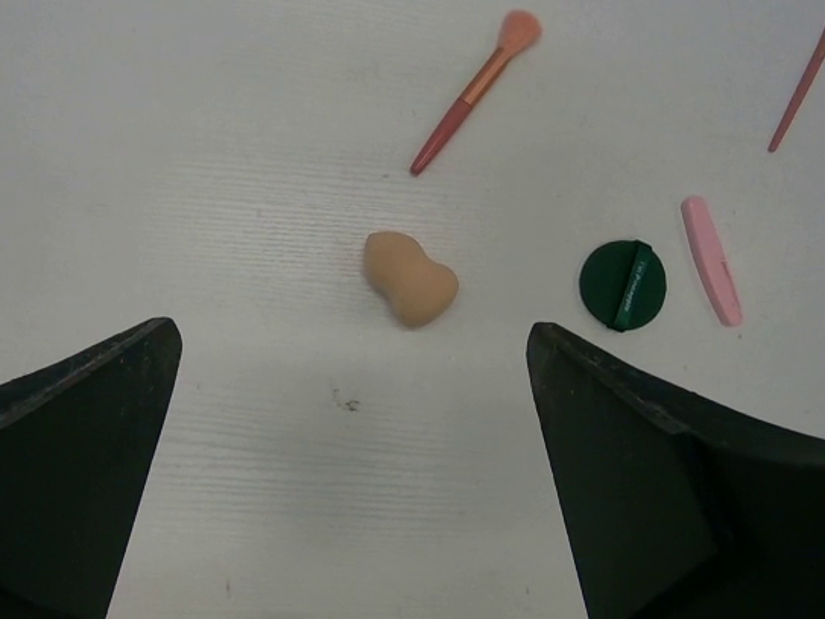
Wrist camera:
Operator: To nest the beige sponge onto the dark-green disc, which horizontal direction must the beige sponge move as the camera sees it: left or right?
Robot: right
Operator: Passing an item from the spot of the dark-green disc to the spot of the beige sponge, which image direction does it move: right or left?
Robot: left
